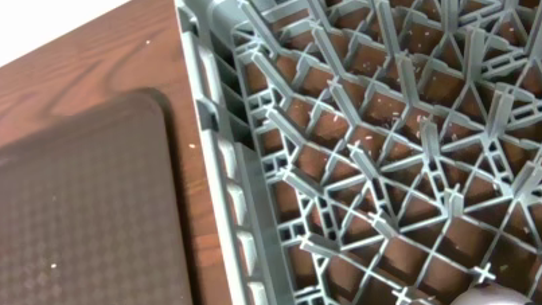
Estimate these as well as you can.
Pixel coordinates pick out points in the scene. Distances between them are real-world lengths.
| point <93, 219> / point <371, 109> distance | 320 mm. |
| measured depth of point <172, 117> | 492 mm. |
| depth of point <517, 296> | 238 mm. |
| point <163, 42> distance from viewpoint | 531 mm. |
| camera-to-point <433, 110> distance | 369 mm. |
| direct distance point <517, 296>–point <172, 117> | 377 mm. |
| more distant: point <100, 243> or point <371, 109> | Point <100, 243>. |
